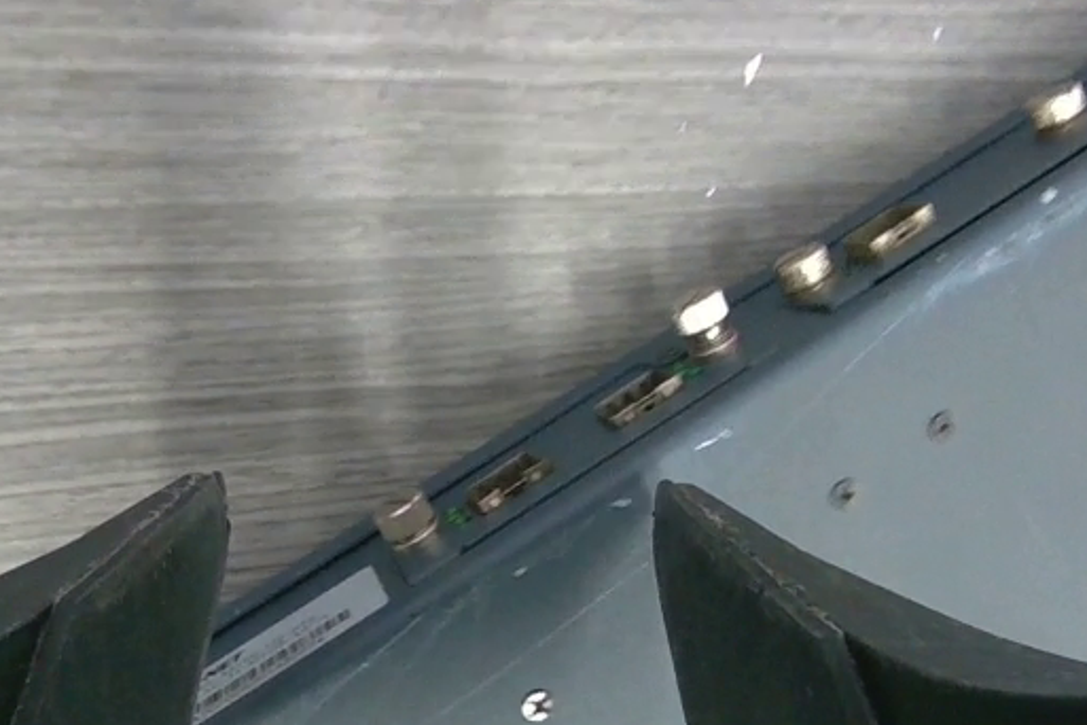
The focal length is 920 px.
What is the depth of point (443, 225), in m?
0.19
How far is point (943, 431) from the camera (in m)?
0.17
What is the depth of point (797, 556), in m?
0.11
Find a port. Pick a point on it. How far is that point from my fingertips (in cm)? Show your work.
Where the fingertips would meet: pixel (437, 499), depth ≈ 14.9 cm
Port: pixel (524, 469), depth ≈ 17.0 cm
Forward = object depth - fingertip depth = 17.0 - 14.9 = 2.1 cm
Right of the fingertips ≈ 1.6 cm
Down from the fingertips ≈ -0.3 cm
Total distance = √(forward² + right² + down²) = √(2.1² + 1.6² + (-0.3)²) = 2.7 cm
